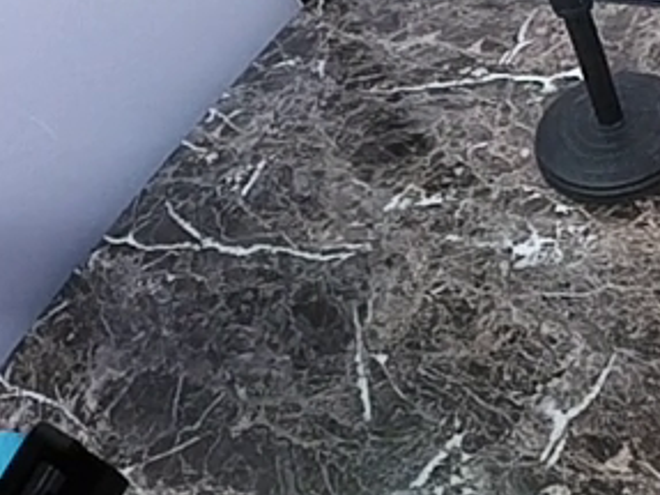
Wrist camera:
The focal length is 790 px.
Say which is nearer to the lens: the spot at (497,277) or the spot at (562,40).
The spot at (497,277)
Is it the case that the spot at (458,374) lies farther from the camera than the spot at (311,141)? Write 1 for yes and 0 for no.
0
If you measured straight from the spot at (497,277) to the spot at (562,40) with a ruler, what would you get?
22.6 cm
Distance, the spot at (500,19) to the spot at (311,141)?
18.9 cm
